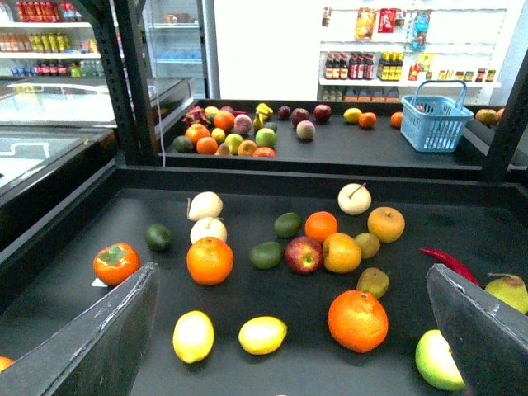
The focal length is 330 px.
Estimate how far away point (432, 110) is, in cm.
146.0
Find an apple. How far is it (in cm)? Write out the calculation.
Pixel: (304, 255)
Edge pixels: (285, 254), (322, 254)
Span in pixels = 322 − 285 = 37 px
True span ≈ 8.0 cm
Depth = focal length × true span / span in pixels = 330 × 8.0 / 37 = 71.4 cm
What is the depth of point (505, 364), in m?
0.07
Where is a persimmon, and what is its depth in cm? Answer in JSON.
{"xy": [116, 262], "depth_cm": 67.2}
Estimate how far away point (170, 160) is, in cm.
111.3
